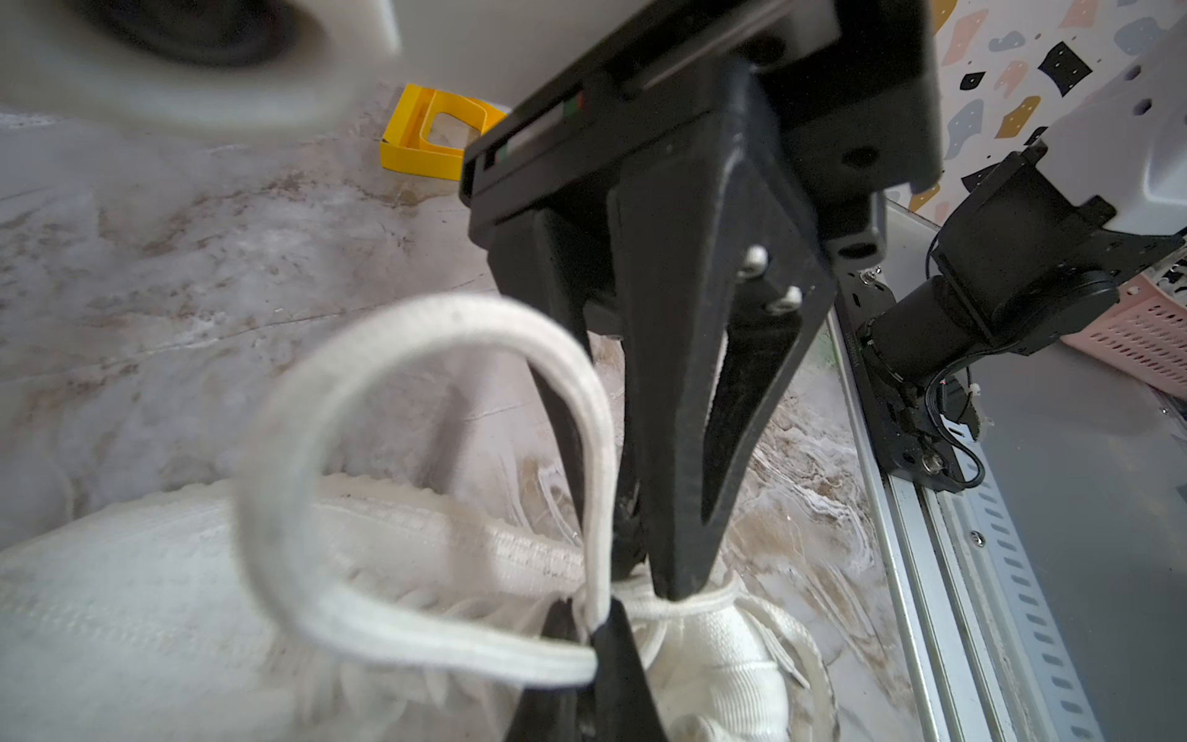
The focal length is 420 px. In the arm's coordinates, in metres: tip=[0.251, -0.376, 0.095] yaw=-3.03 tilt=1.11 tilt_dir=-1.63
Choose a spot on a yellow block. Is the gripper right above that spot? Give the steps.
Yellow block: at (410, 156)
Spot straight below the gripper: (517, 654)
Offset right in the picture ≈ -0.093 m
Offset up in the picture ≈ 0.242 m
Picture right, in the arm's axes = (cos(yaw), sin(yaw)) = (cos(-3.03), sin(-3.03)) = (-0.994, -0.111)
Picture up, in the arm's axes = (-sin(yaw), cos(yaw)) = (0.111, -0.994)
Move = offset right × picture right + offset up × picture up = -0.093 × (-0.994, -0.111) + 0.242 × (0.111, -0.994) = (0.119, -0.230) m
New position = tip + move = (0.251, -0.376) + (0.119, -0.230) = (0.370, -0.606) m
Length of the move = √(0.119² + (-0.230)²) = 0.259 m
Lined up (within 0.02 m)? 0.259 ≥ 0.02, so no
